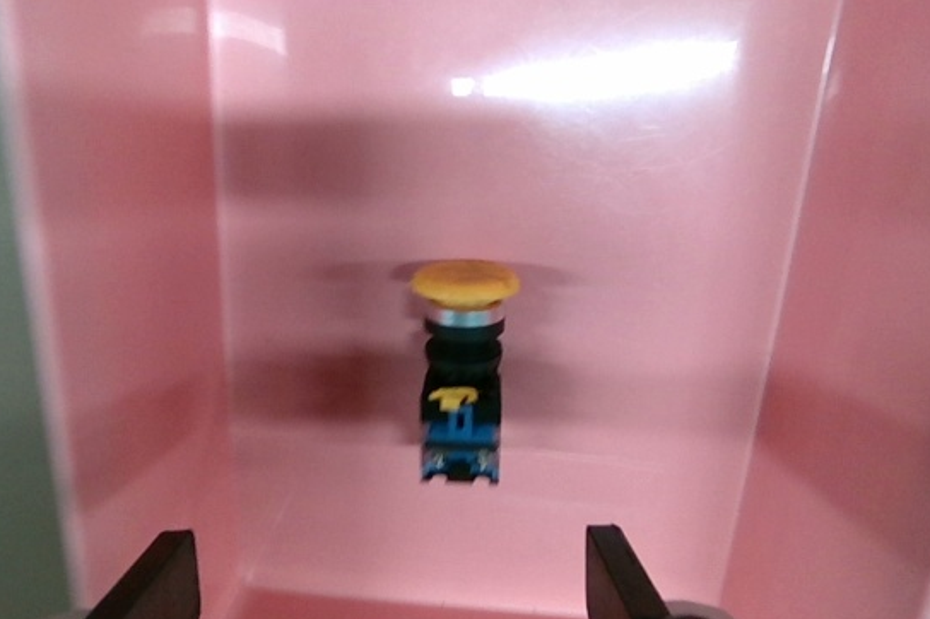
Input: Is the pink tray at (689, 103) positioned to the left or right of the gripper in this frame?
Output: Right.
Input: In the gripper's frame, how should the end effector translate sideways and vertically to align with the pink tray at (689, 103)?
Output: 4.0 in right, 4.8 in up.
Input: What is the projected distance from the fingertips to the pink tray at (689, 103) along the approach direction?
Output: 3.3 in.
